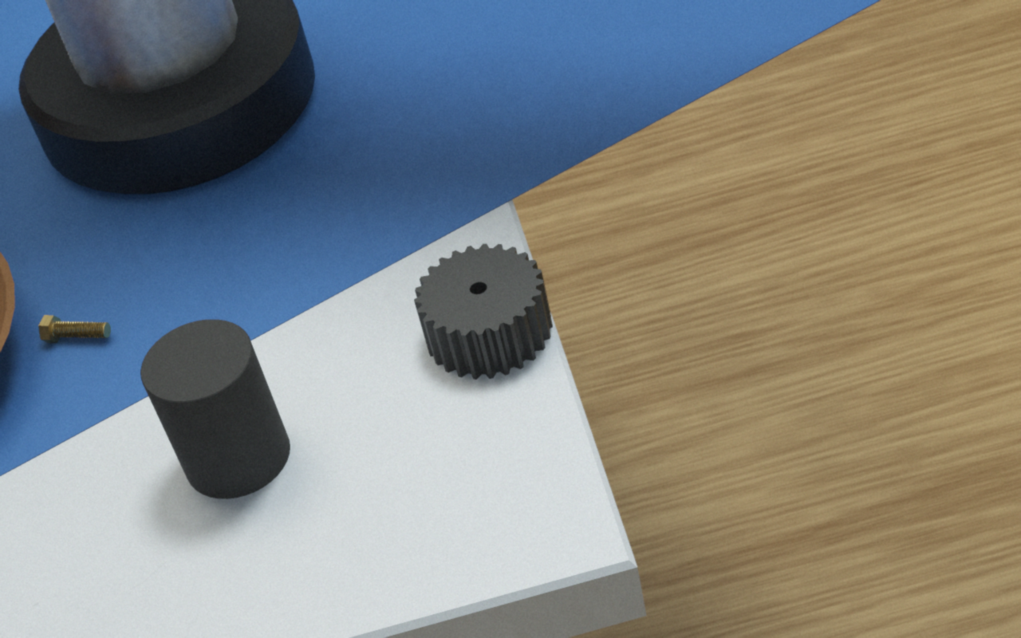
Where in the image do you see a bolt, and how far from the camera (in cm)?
(70, 329), 61.7 cm

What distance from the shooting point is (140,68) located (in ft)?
2.167

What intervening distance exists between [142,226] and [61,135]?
4.8 cm

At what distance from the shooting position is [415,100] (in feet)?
2.277

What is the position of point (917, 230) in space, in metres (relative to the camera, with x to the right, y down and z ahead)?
(0.371, -0.081, 1.527)

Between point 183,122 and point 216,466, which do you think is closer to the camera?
point 216,466

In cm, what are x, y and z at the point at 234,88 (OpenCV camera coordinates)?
(-10.9, -9.1, 66.0)

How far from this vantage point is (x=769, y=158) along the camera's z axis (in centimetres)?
163.2

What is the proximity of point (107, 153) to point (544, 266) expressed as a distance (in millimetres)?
934

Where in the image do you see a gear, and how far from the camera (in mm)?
(483, 311), 567 mm

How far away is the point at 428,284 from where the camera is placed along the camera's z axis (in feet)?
1.905

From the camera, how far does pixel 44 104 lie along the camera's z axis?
67.4 cm

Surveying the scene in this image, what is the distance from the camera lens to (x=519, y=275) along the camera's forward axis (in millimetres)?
576

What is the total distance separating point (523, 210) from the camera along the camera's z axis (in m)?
1.638

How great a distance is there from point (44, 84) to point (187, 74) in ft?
0.208

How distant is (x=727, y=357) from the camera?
4.771 feet

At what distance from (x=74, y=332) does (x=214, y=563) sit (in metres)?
0.128

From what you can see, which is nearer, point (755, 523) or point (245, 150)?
point (245, 150)

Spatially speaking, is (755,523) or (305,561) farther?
(755,523)
